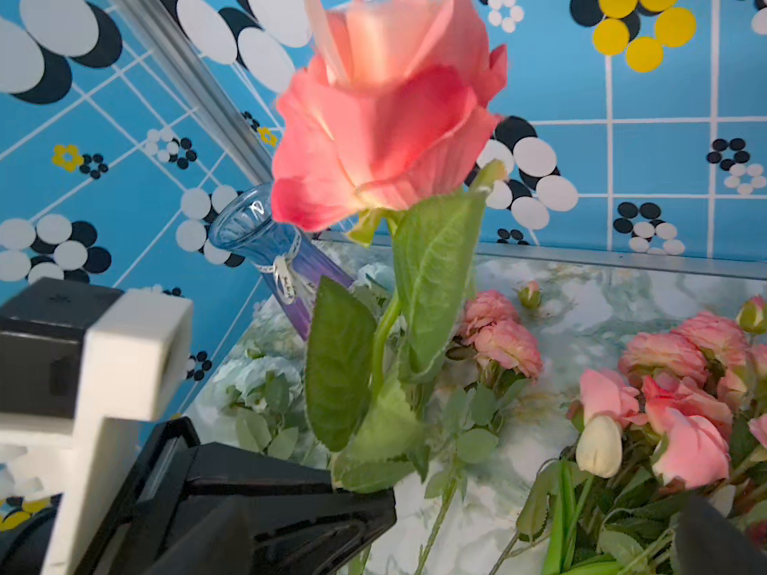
Prompt: If the bud at x=602, y=443 were pushed straight away from the stem at x=450, y=489, which way would it move from the camera's view, right or left?
Response: right

Prompt: A pointer held at the bud at x=602, y=443 should indicate the stem at x=450, y=489. Which way in the image does it aim horizontally, right or left?
Response: left

